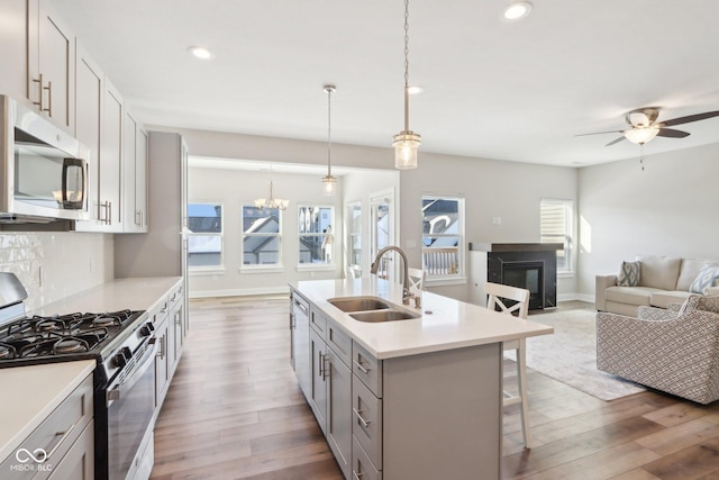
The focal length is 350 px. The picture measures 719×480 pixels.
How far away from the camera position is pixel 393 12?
6.96ft

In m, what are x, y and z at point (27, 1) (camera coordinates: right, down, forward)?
(-1.37, -0.98, 1.44)

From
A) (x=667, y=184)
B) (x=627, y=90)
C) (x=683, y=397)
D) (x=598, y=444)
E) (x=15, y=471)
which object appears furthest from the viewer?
(x=667, y=184)

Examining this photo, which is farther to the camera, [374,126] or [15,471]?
[374,126]

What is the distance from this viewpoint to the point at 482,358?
1630 mm

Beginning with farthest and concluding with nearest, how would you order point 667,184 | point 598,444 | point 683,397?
point 667,184 → point 683,397 → point 598,444

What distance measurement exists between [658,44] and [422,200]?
12.2ft

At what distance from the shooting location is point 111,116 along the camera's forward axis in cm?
244

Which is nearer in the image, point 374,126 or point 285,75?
point 285,75

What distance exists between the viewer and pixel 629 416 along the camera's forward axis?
2592mm

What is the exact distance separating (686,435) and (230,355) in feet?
12.9

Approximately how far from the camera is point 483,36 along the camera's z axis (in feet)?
7.78

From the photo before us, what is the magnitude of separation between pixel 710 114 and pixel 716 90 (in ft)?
1.26

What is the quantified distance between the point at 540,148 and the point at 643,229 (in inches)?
94.3

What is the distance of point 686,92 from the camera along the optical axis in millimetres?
3293

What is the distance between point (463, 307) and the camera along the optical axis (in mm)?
2221

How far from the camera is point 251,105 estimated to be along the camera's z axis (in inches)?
142

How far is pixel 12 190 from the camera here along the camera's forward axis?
47.6 inches

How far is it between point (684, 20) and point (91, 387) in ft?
12.0

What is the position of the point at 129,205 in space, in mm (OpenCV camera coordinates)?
(-1884, -286, 2869)

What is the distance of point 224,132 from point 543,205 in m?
5.98

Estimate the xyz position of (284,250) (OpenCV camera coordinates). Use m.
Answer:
(-1.71, 0.23, 8.00)

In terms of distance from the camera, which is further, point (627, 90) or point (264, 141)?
point (264, 141)
